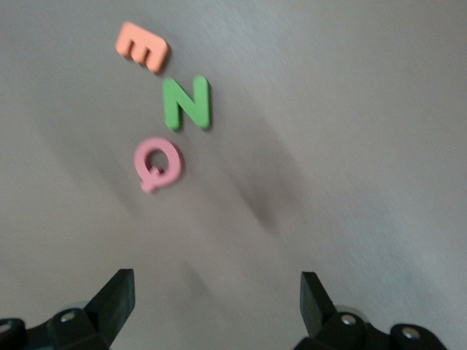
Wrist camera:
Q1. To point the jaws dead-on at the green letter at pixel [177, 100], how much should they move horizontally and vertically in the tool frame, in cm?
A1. Left 2.7 centimetres; up 11.1 centimetres.

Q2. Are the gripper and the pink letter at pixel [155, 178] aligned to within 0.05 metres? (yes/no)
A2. No.

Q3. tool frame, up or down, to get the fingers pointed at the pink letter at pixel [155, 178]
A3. Up.

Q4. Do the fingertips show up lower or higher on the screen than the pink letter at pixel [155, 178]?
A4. Lower.

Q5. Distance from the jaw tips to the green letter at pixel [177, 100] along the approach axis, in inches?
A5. 1.1 inches.

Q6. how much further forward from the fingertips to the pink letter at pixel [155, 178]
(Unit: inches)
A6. 1.4 inches.

